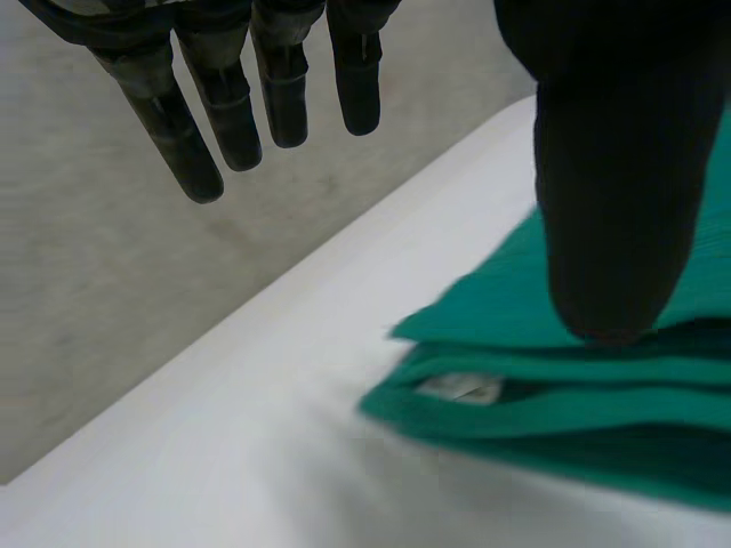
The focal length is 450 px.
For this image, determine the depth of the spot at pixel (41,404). 534 mm
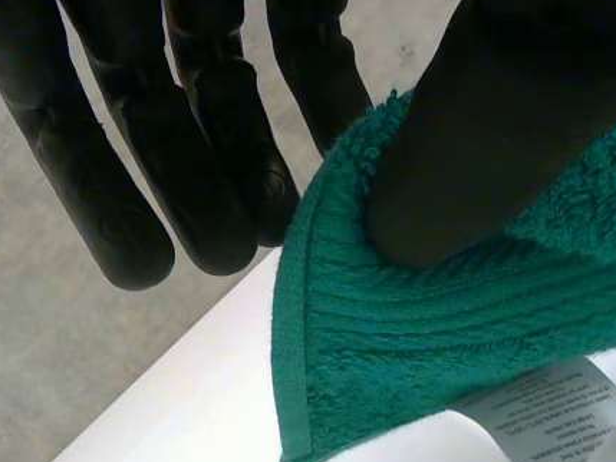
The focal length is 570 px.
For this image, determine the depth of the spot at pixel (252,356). 521 mm
